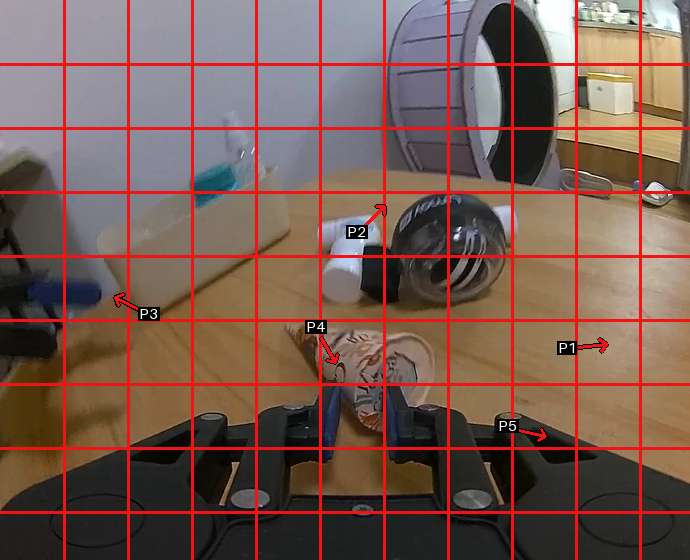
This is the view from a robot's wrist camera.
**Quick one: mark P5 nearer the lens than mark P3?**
yes

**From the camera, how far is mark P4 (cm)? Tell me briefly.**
Depth: 16.6 cm.

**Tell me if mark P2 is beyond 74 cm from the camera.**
no

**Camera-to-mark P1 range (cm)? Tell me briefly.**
Close to 17.6 cm.

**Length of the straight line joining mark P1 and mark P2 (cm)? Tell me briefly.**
28.2 cm

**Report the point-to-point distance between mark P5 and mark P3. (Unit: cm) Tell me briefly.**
Around 44.7 cm.

